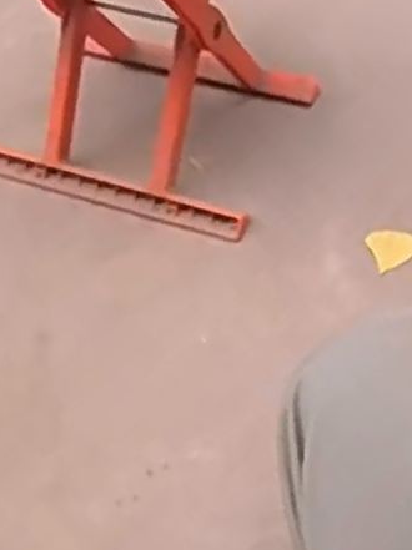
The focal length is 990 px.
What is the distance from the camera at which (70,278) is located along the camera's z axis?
3.343 feet

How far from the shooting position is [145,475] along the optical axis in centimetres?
85.7

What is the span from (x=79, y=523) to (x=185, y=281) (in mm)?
276

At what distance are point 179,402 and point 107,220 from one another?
0.24 meters

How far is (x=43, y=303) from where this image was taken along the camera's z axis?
1.01m

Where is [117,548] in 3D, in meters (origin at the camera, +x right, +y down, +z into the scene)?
(-0.072, 0.225, 0.809)

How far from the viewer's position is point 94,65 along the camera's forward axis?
118.5 cm

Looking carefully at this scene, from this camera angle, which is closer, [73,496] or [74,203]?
[73,496]

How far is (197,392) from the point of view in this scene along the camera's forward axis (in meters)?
0.91

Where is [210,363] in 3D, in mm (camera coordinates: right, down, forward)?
(4, 84, 930)

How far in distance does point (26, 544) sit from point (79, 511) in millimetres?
50

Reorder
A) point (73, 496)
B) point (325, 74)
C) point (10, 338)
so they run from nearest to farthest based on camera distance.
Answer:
1. point (73, 496)
2. point (10, 338)
3. point (325, 74)

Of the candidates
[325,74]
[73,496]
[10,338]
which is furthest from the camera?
[325,74]

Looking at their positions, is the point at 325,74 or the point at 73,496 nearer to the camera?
the point at 73,496

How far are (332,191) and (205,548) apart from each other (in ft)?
1.43

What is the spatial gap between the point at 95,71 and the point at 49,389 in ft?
1.41

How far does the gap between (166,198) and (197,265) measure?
91 millimetres

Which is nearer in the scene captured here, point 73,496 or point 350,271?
point 73,496

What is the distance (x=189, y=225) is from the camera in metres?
1.04

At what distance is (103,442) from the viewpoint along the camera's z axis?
88.7 centimetres

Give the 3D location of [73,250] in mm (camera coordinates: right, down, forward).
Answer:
(-139, -26, 1040)

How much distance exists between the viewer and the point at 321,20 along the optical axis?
1261 mm

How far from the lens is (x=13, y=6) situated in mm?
1313
